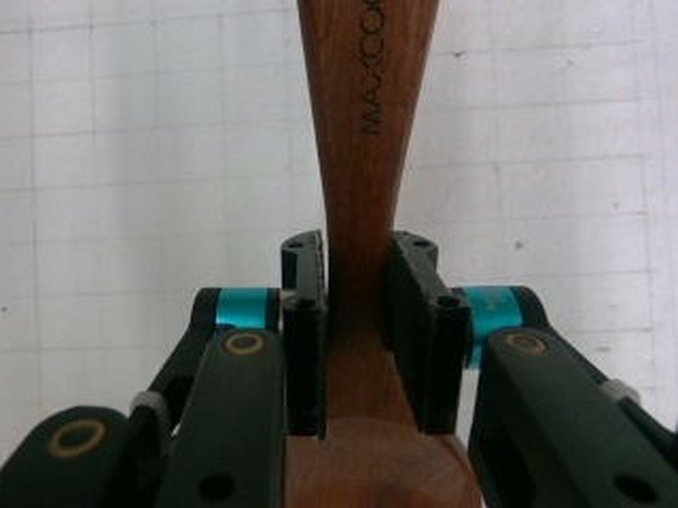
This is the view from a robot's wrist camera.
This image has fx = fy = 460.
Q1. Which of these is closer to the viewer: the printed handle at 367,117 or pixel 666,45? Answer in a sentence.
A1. Of the printed handle at 367,117 and pixel 666,45, the one in front from the camera's view is the printed handle at 367,117.

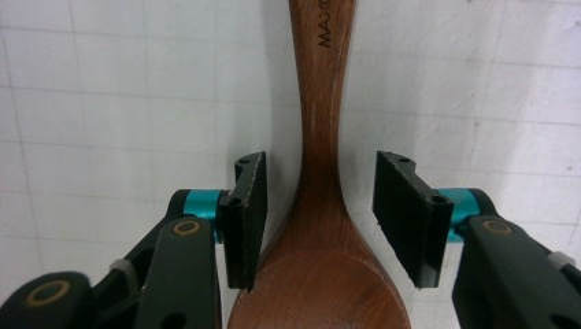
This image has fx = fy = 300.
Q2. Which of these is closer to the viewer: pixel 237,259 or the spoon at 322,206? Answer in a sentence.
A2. Of pixel 237,259 and the spoon at 322,206, the one in front from the camera's view is pixel 237,259.

